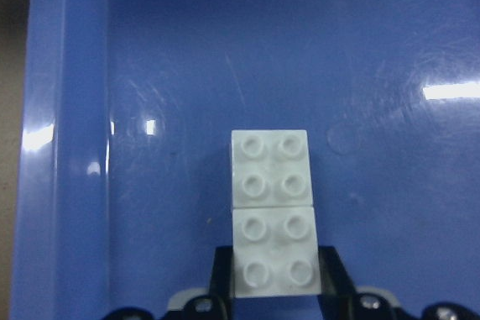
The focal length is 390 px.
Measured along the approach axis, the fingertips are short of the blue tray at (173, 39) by 4.5 cm.
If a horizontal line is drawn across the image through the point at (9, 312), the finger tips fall above it.
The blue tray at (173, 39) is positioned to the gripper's left.
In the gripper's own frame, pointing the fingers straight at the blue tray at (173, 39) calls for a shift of 4.9 cm to the left and 10.1 cm up.
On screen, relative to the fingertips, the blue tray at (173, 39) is higher.
